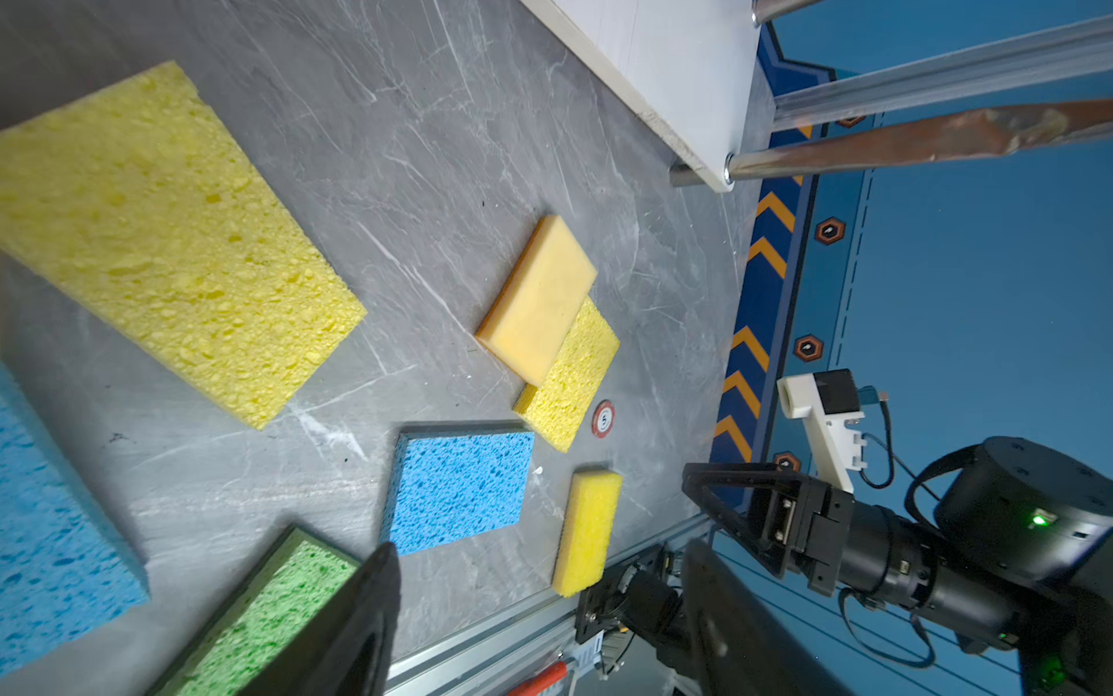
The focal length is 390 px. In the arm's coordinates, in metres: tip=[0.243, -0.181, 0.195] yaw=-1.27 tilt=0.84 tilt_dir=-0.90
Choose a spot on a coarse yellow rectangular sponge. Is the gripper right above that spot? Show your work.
Coarse yellow rectangular sponge: pixel (141, 211)
Spot straight below the gripper: (300, 393)
Error right in the picture: about -0.051 m
Error up in the picture: about 0.084 m
Picture right, in the arm's axes = (cos(yaw), sin(yaw)) = (cos(-1.27), sin(-1.27)) = (0.296, -0.955)
Picture up, in the arm's axes = (-sin(yaw), cos(yaw)) = (0.955, 0.296)
Move = error right * picture right + error up * picture up = -0.051 * (0.296, -0.955) + 0.084 * (0.955, 0.296) = (0.065, 0.074) m
New position = tip + move = (0.243, -0.181) + (0.065, 0.074) = (0.308, -0.107) m
Length of the move = sqrt(0.065^2 + 0.074^2) = 0.098 m
Lined up (within 0.02 m)? 0.098 >= 0.02, so no
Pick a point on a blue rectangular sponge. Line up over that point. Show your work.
Blue rectangular sponge: pixel (458, 484)
Spot straight below the gripper: (300, 393)
Error right in the picture: about 0.090 m
Error up in the picture: about -0.084 m
Picture right, in the arm's axes = (cos(yaw), sin(yaw)) = (cos(-1.27), sin(-1.27)) = (0.296, -0.955)
Picture up, in the arm's axes = (-sin(yaw), cos(yaw)) = (0.955, 0.296)
Move = error right * picture right + error up * picture up = 0.090 * (0.296, -0.955) + (-0.084) * (0.955, 0.296) = (-0.054, -0.111) m
New position = tip + move = (0.243, -0.181) + (-0.054, -0.111) = (0.189, -0.292) m
Length of the move = sqrt((-0.054)^2 + (-0.111)^2) = 0.123 m
Lined up already (within 0.02 m)? 0.123 >= 0.02, so no
